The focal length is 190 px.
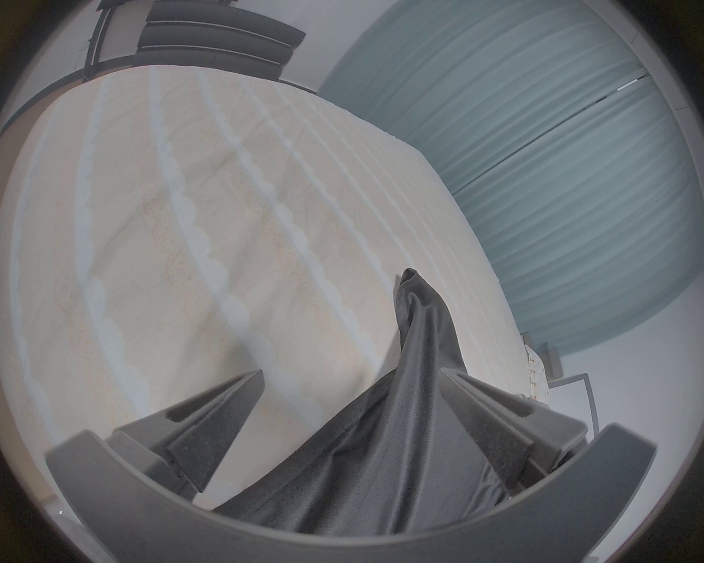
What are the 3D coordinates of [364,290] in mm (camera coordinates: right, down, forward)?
(13, 9, 192)

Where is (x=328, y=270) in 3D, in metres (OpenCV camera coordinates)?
(-0.021, -0.010, 0.172)

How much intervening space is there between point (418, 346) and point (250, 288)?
0.17 m

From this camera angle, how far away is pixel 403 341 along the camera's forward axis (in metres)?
0.20

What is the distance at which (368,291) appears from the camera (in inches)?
7.70

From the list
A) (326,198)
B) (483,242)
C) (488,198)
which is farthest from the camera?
(483,242)

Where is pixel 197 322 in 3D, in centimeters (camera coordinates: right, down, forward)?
(-9.2, 2.4, 9.3)

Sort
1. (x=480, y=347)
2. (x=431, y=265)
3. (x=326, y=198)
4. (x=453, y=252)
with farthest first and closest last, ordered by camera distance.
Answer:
(x=453, y=252)
(x=480, y=347)
(x=431, y=265)
(x=326, y=198)

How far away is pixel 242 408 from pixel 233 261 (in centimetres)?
9.4

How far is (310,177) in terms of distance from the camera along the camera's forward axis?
8.20 inches

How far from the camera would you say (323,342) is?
143mm

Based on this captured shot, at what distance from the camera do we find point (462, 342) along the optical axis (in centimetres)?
29.8

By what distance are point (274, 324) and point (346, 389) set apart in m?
0.07

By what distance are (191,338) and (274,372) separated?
0.06m

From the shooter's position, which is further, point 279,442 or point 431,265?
point 431,265

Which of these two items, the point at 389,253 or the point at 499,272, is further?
the point at 499,272

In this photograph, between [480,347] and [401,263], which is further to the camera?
[480,347]

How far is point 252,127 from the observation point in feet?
0.59

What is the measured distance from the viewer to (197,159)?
12.2 cm

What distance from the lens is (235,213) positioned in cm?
13.3

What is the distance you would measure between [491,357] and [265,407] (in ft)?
1.67

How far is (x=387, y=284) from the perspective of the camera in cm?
22.0

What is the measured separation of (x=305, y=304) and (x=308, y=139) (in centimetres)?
25.4
